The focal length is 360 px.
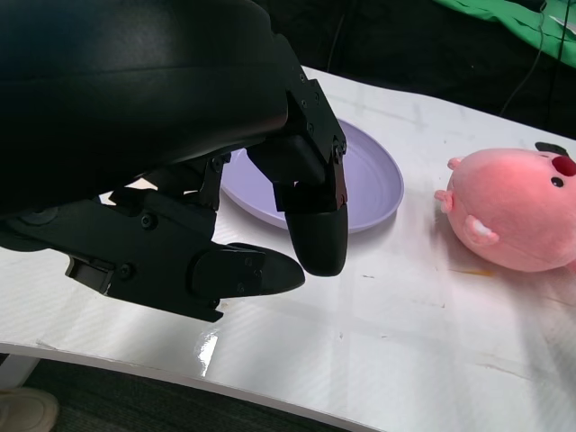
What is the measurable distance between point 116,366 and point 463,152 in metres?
0.479

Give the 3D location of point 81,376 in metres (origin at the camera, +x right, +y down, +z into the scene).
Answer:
(-0.461, 0.351, 0.771)

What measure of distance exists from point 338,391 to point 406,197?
0.755 feet

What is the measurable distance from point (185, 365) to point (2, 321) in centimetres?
11.1

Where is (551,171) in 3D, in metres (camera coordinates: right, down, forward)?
(0.201, -0.035, 0.274)

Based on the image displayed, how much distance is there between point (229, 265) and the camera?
11.0cm

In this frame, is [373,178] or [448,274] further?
[373,178]

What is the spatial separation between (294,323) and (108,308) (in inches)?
4.88

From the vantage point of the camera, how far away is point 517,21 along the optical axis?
2.682 feet

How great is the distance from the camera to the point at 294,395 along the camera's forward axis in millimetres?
218

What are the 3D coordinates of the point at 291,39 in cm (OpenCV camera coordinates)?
(-0.4, -45.5, 91.1)

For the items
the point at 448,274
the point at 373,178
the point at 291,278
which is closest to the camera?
the point at 291,278

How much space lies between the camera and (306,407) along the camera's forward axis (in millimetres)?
215

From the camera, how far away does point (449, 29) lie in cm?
84.8

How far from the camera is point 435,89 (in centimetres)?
94.4

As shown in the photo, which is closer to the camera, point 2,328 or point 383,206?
point 2,328

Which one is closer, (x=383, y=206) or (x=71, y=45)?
(x=71, y=45)

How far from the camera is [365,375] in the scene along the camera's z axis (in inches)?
9.35

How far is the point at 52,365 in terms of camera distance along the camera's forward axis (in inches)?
30.37

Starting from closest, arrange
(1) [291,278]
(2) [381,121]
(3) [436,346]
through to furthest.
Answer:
(1) [291,278], (3) [436,346], (2) [381,121]

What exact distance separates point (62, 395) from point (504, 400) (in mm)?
835

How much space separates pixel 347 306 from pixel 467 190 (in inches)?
5.62

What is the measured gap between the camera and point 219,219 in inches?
11.93
